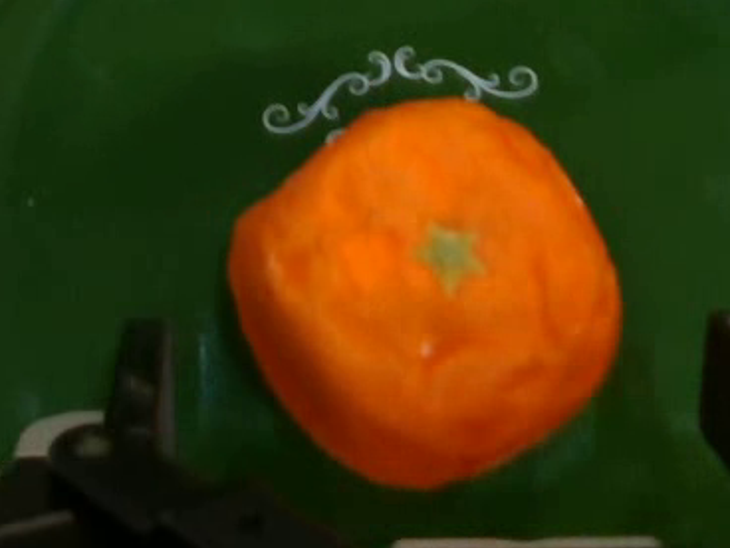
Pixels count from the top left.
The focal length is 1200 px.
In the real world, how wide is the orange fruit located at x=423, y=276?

Around 2.4 in

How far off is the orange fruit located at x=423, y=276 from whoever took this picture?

Around 7.2 in

